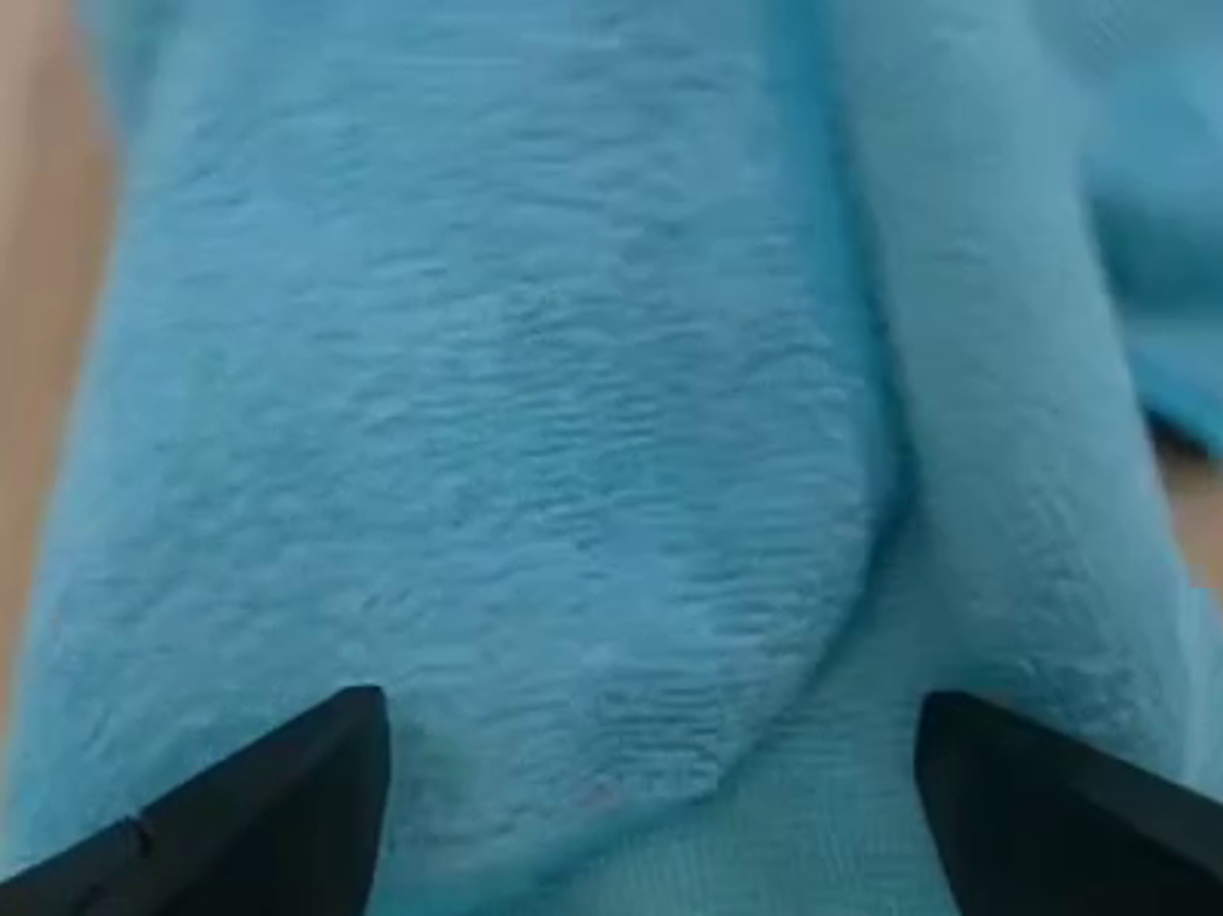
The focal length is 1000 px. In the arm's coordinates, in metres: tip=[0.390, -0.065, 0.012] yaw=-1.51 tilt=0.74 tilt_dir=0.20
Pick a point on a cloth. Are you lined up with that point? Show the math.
Cloth: at (602, 552)
Going straight down, the gripper lands at: (671, 746)
Offset right in the picture ≈ -0.007 m
Offset up in the picture ≈ 0.023 m
Picture right, in the arm's axes = (cos(yaw), sin(yaw)) = (cos(-1.51), sin(-1.51)) = (0.061, -0.998)
Picture up, in the arm's axes = (-sin(yaw), cos(yaw)) = (0.998, 0.061)
Move = offset right · picture right + offset up · picture up = -0.007 · (0.061, -0.998) + 0.023 · (0.998, 0.061) = (0.023, 0.008) m
Goal = tip + move = (0.390, -0.065) + (0.023, 0.008) = (0.413, -0.057) m
Length of the move = √(0.023² + 0.008²) = 0.024 m
Lined up (within 0.02 m)? 0.024 ≥ 0.02, so no
